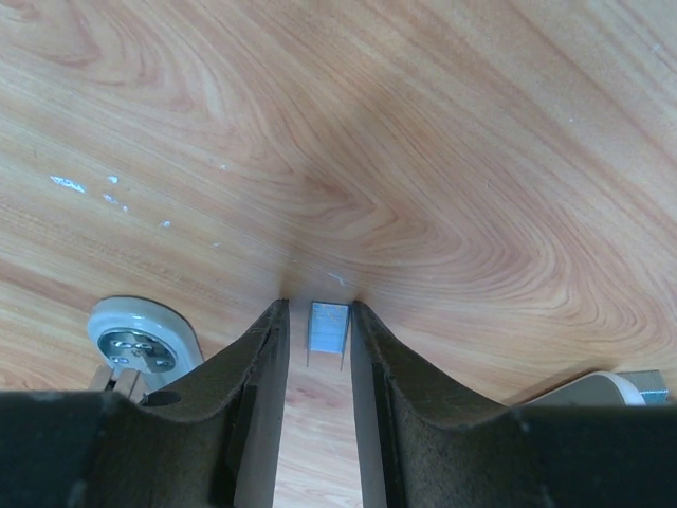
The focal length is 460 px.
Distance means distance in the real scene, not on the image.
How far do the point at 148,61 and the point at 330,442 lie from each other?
0.644 feet

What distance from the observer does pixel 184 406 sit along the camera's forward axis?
0.067 m

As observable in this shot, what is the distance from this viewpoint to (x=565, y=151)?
10.3 cm

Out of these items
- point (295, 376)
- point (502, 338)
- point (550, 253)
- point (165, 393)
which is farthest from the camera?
point (295, 376)

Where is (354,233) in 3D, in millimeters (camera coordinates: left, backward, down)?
(-4, -126, -6)

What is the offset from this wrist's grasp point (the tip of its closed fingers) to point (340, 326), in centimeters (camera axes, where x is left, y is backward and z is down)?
(-0.6, -0.7, 0.6)

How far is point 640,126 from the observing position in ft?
0.321

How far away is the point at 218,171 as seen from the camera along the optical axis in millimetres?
114

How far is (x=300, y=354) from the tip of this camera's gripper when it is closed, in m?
0.031

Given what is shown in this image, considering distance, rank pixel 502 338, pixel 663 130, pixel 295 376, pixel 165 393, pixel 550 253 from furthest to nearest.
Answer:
1. pixel 295 376
2. pixel 502 338
3. pixel 550 253
4. pixel 663 130
5. pixel 165 393

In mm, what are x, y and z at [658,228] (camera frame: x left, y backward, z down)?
(-81, -117, -7)

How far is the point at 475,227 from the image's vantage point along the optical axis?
0.397 feet

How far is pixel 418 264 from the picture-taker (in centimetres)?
13.3

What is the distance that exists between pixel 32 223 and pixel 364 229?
9.8 centimetres

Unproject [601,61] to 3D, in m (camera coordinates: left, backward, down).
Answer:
(-0.051, -0.089, -0.037)

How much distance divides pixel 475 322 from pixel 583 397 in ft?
0.167

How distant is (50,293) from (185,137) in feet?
0.302

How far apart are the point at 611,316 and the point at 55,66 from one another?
0.165 m

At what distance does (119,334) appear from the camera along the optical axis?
157 mm

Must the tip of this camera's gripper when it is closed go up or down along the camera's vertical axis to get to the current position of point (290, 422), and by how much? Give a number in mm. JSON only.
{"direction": "down", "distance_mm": 62}

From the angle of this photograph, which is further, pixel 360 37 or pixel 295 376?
pixel 295 376

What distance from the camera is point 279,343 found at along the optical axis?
111 millimetres

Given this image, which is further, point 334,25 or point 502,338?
point 502,338

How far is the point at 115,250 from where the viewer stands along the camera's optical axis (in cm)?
13.8

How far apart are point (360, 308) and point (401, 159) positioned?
0.046 m

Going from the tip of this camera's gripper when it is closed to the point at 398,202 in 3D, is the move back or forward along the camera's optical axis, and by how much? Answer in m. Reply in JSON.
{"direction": "back", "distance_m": 0.032}
